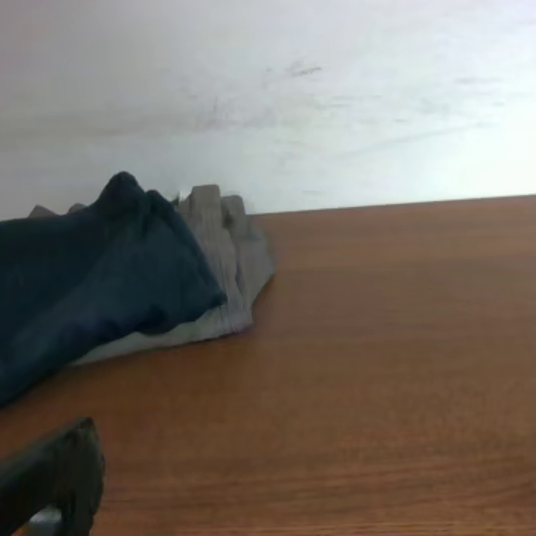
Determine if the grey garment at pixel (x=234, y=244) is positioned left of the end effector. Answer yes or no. Yes.
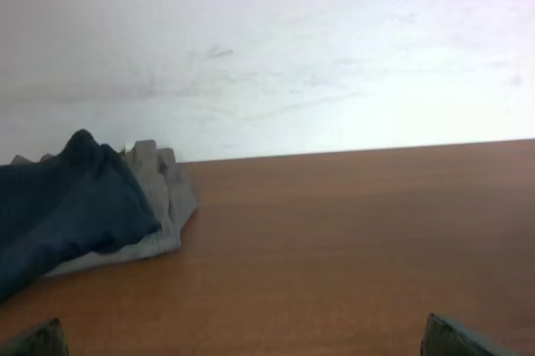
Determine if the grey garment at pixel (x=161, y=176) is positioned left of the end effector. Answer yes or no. Yes.
